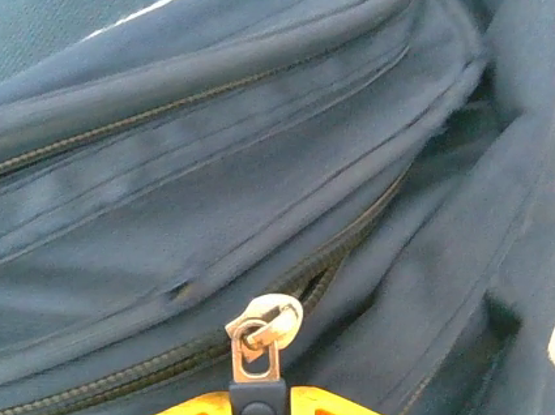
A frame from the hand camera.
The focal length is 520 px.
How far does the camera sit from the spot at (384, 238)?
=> 132 millimeters.
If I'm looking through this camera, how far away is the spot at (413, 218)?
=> 136 millimeters.
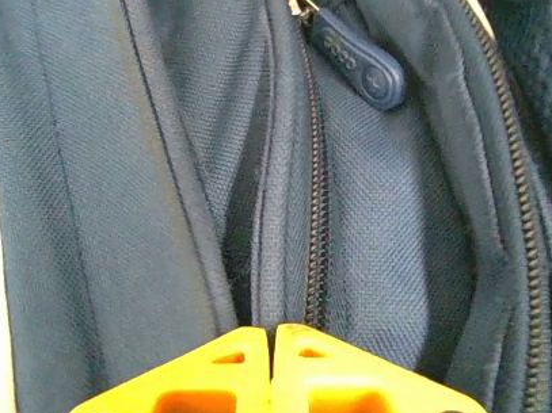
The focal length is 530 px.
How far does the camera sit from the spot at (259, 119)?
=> 116 millimeters.
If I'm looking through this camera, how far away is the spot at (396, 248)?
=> 116 millimeters.
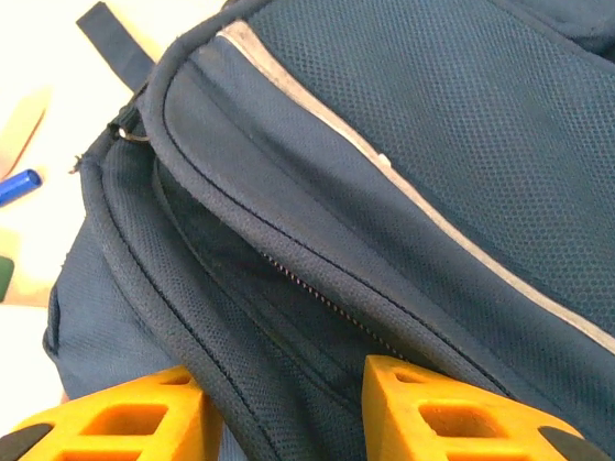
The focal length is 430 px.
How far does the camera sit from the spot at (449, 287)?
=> 104 millimeters.
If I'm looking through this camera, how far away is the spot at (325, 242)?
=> 96 millimeters.
